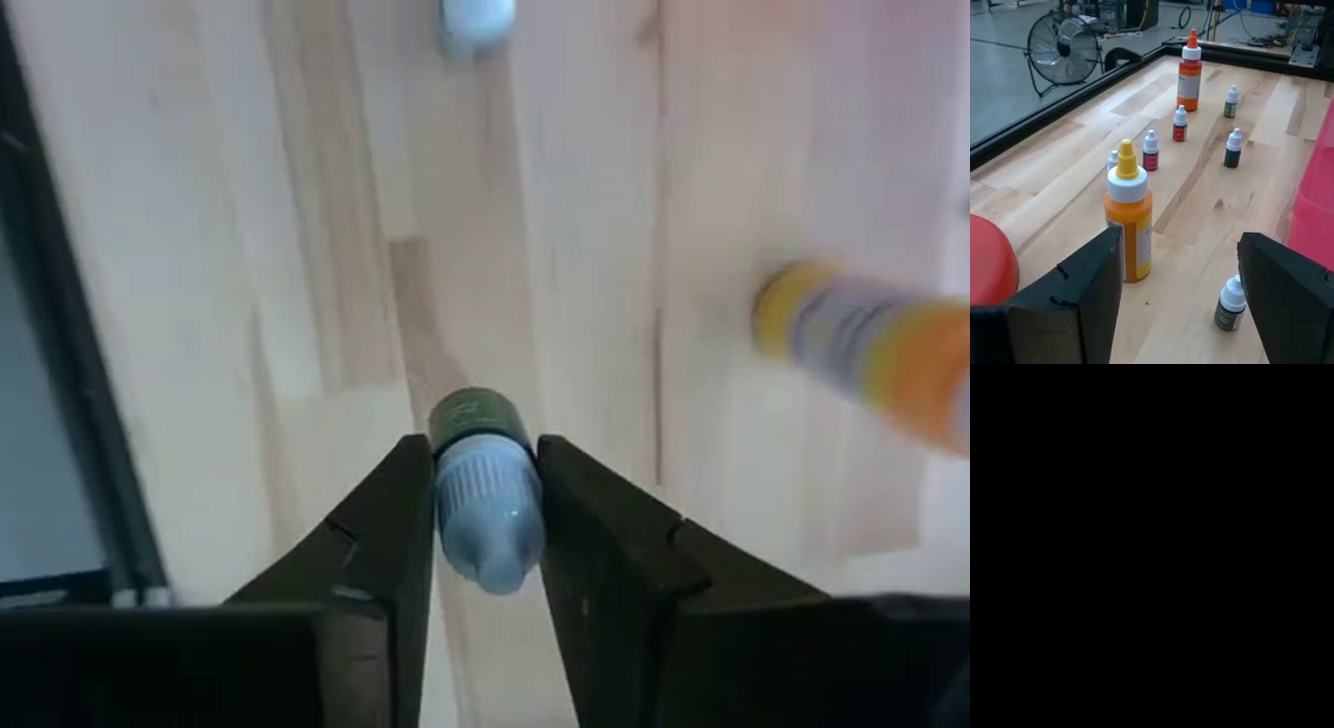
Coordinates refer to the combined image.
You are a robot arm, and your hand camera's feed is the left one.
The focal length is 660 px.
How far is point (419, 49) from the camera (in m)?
0.187
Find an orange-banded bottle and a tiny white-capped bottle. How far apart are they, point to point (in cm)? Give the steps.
Orange-banded bottle: at (922, 375), depth ≈ 14.8 cm
Tiny white-capped bottle: at (483, 496), depth ≈ 9.1 cm
Gap in the image plane ≈ 10.6 cm
Depth gap = 14.8 − 9.1 = 5.7 cm
Total distance = √(gap in the image plane² + depth gap²) = √(10.6² + 5.7²) = 12.0 cm
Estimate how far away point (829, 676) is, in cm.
3.9
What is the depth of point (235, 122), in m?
0.191
